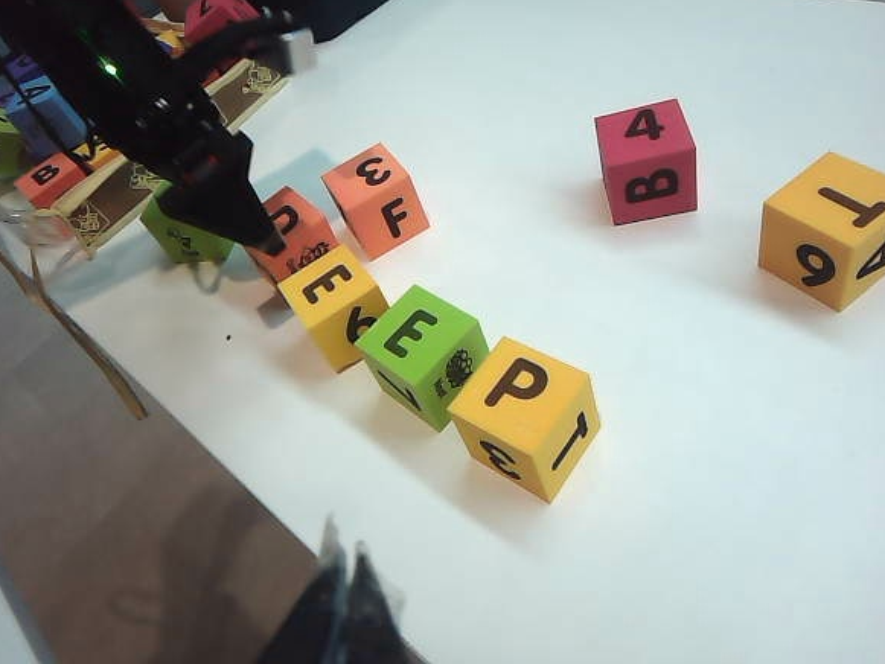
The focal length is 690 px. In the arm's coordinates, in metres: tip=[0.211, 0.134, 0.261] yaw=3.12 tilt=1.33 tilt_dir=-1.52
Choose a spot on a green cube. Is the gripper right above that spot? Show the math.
Green cube: pixel (422, 351)
Spot straight below the gripper: below the picture
Gap right in the picture ≈ -0.044 m
Gap up in the picture ≈ 0.193 m
Picture right, in the arm's axes = (cos(yaw), sin(yaw)) = (cos(3.12), sin(3.12)) = (-1.000, 0.022)
Picture up, in the arm's axes = (-sin(yaw), cos(yaw)) = (-0.022, -1.000)
Move = gap right × picture right + gap up × picture up = -0.044 × (-1.000, 0.022) + 0.193 × (-0.022, -1.000) = (0.040, -0.194) m
New position = tip + move = (0.211, 0.134) + (0.040, -0.194) = (0.251, -0.060) m
Distance to move = √(0.040² + (-0.194)²) = 0.198 m
Lined up (within 0.02 m)? 0.198 ≥ 0.02, so no
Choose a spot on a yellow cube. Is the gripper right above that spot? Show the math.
Yellow cube: pixel (824, 241)
Spot straight below the gripper: below the picture
Gap right in the picture ≈ 0.159 m
Gap up in the picture ≈ 0.221 m
Picture right, in the arm's axes = (cos(yaw), sin(yaw)) = (cos(3.12), sin(3.12)) = (-1.000, 0.022)
Picture up, in the arm's axes = (-sin(yaw), cos(yaw)) = (-0.022, -1.000)
Move = gap right × picture right + gap up × picture up = 0.159 × (-1.000, 0.022) + 0.221 × (-0.022, -1.000) = (-0.164, -0.218) m
New position = tip + move = (0.211, 0.134) + (-0.164, -0.218) = (0.047, -0.084) m
Distance to move = √((-0.164)² + (-0.218)²) = 0.273 m
Lined up (within 0.02 m)? 0.273 ≥ 0.02, so no
